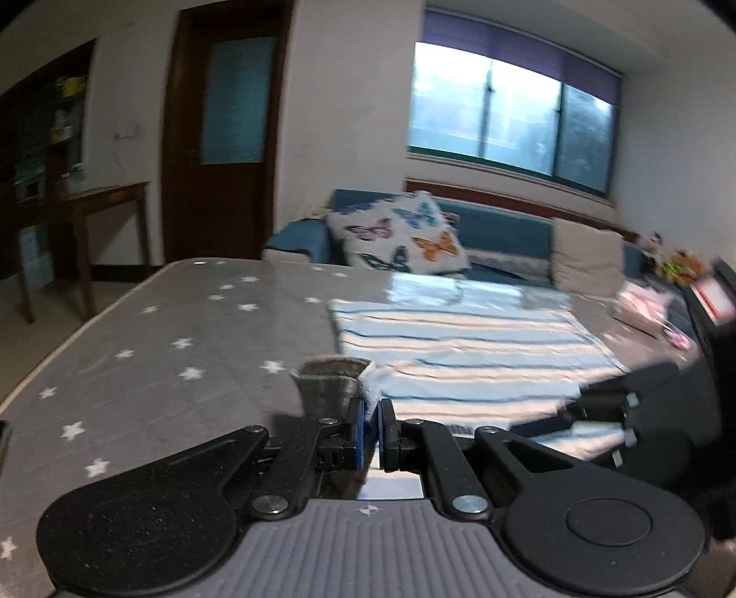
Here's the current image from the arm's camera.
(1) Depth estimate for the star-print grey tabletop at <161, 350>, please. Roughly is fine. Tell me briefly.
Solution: 36 centimeters, roughly.
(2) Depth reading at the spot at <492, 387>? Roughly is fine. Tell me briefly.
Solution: Estimated at 36 centimeters.
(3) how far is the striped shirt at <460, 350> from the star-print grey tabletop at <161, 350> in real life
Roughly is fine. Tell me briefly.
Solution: About 38 centimeters apart.
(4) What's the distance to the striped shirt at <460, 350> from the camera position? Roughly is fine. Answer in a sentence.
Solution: The striped shirt at <460, 350> sits about 43 centimeters away.
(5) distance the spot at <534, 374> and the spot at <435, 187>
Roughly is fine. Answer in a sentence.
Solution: I get 197 centimeters.
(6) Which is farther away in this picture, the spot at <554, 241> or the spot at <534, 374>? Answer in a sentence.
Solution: The spot at <554, 241> is farther.
